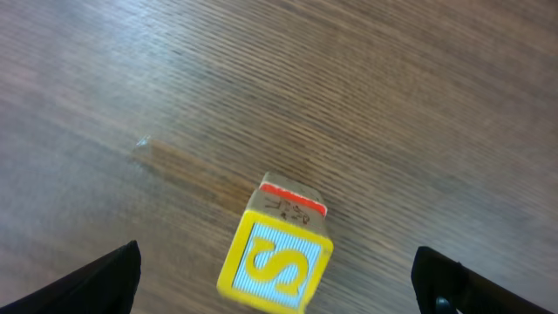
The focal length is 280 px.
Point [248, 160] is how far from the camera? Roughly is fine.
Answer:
approximately 15 centimeters
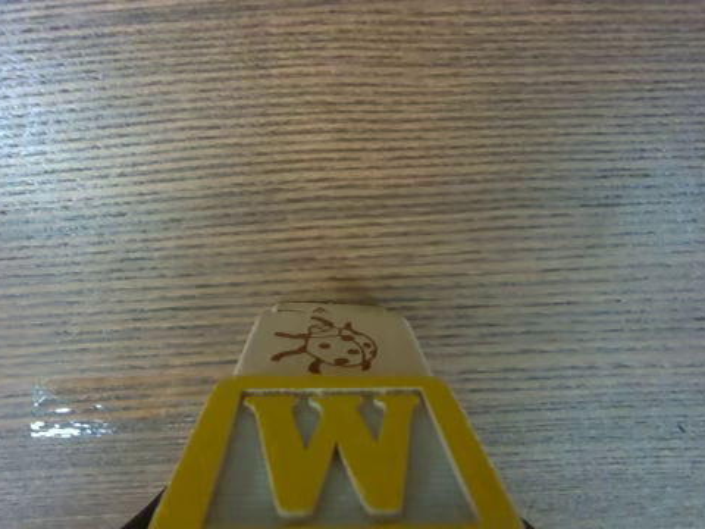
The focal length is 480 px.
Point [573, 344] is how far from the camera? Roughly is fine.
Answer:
approximately 13 centimeters
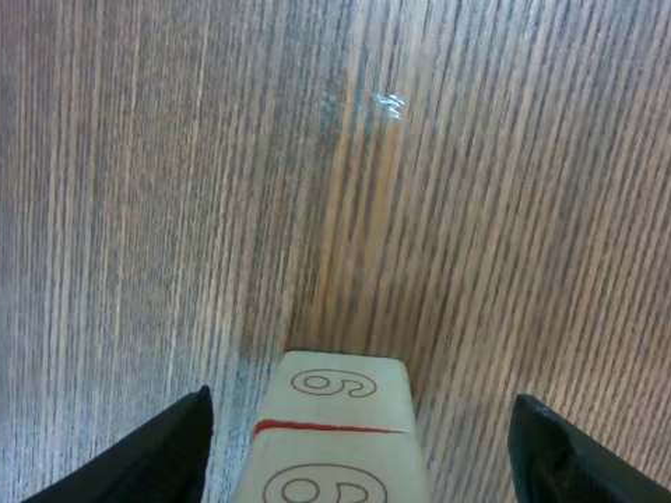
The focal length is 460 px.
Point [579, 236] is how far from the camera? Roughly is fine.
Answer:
approximately 10 centimeters
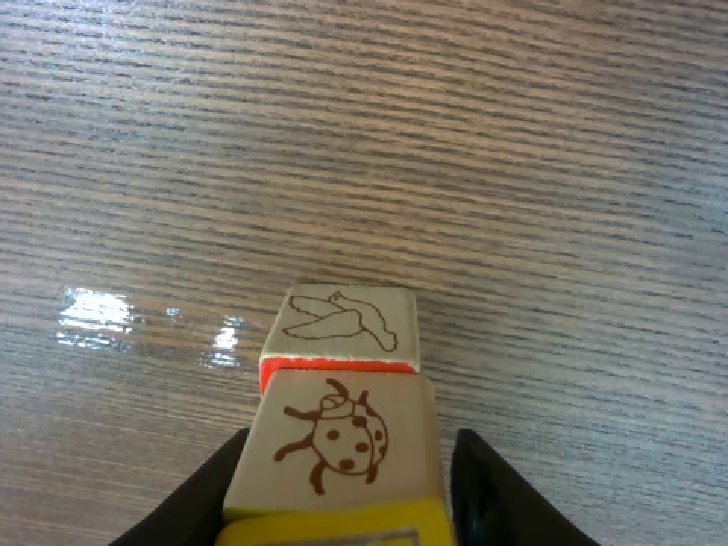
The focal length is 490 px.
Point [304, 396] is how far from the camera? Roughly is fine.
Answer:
approximately 8 centimeters
